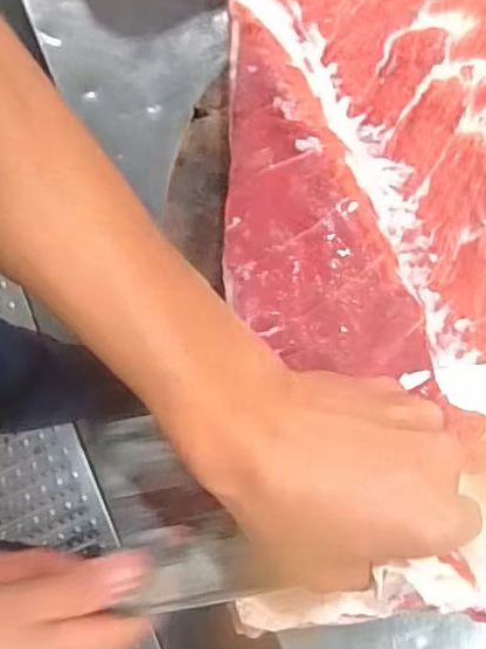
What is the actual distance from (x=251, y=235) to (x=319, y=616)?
0.650 feet

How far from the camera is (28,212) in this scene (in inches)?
8.05

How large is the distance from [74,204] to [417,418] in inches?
5.70

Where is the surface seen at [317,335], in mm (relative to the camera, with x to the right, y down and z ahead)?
(40, 6, 335)

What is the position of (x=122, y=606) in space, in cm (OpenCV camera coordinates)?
(-5.7, 13.9, 32.9)

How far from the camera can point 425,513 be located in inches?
9.00

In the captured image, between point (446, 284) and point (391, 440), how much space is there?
150 mm

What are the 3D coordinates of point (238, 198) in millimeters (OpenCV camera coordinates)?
(0, -67, 355)

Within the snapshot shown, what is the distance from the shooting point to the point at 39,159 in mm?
202

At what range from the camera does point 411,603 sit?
12.78 inches

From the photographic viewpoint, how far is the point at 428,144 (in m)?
0.365

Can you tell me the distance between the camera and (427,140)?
366 mm

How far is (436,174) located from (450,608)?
0.228 m

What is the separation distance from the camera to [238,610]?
330 mm

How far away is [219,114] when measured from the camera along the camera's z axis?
1.437ft

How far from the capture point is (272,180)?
0.349 metres
